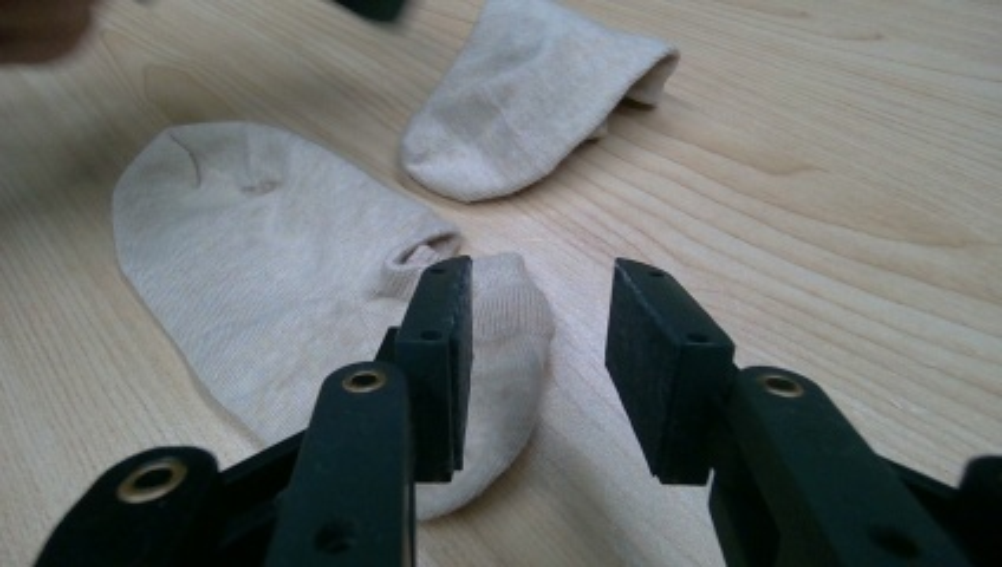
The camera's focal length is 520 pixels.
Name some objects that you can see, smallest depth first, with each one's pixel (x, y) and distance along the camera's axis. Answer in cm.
light gray sock: [275, 265], 17.1 cm
light gray sock: [532, 81], 18.1 cm

